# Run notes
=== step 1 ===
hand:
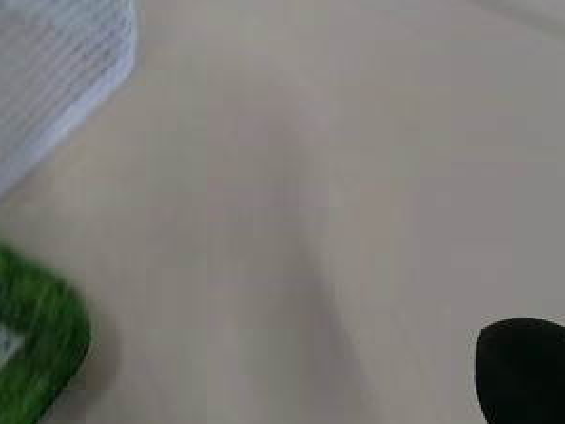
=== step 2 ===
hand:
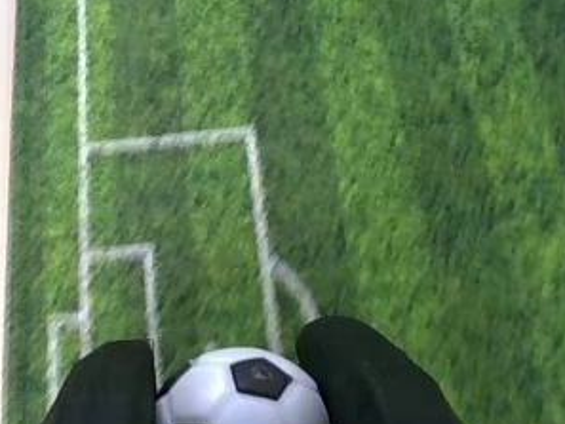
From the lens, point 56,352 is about 12 centimetres away.
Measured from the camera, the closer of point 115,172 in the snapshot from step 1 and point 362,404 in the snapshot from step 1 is point 362,404 in the snapshot from step 1.
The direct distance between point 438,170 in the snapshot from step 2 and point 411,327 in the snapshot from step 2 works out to 3 centimetres.
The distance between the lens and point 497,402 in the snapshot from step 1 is 10 centimetres.
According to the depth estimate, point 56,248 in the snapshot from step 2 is 13 centimetres from the camera.
